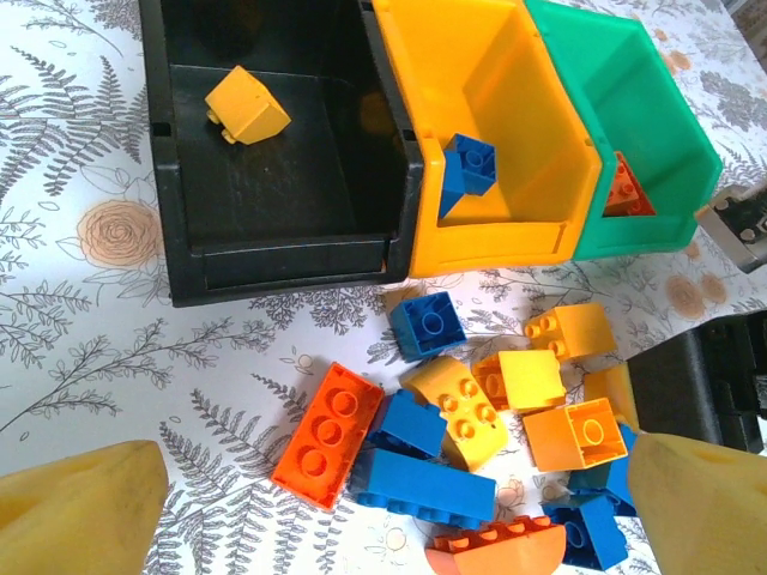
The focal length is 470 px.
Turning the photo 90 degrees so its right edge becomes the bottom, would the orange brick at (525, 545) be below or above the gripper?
below

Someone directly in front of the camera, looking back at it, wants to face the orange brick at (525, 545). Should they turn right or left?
left

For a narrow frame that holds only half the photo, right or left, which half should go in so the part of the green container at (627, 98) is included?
right

